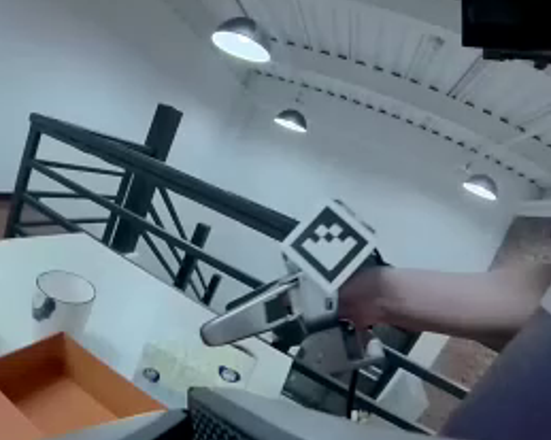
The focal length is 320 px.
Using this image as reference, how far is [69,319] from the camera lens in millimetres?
369

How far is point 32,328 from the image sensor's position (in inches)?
14.28

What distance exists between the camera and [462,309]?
1.009ft

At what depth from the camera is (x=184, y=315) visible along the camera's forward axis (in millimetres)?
700

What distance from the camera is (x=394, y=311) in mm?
314

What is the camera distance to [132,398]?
1.052 ft

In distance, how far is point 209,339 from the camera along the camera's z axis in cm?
29.4

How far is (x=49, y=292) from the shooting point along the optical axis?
0.387 metres

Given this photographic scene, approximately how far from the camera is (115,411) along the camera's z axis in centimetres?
32.1
